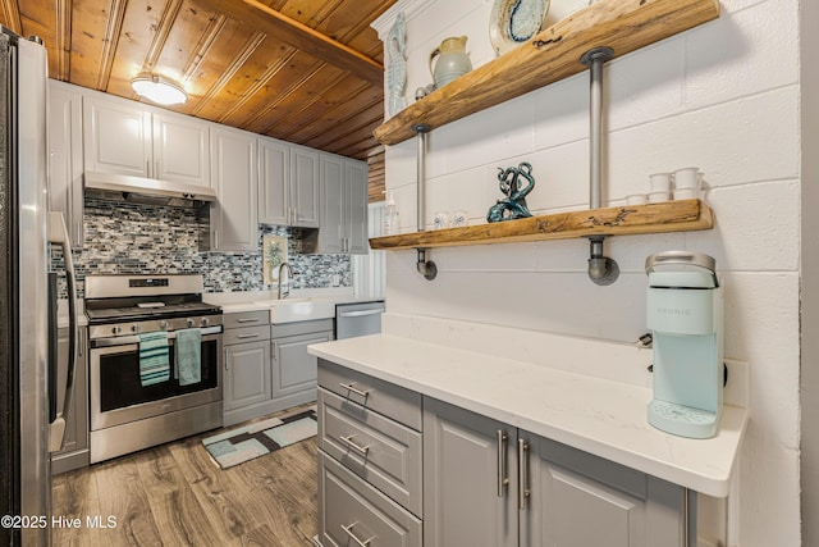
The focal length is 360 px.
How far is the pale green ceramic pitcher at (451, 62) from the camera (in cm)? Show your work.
Opposite edges: (449, 37), (449, 83)
Actual span ≈ 18.8 cm
Apparent span = 83 − 37 = 46 px
Depth = focal length × actual span ÷ apparent span = 360 × 18.8 ÷ 46 = 147.1 cm
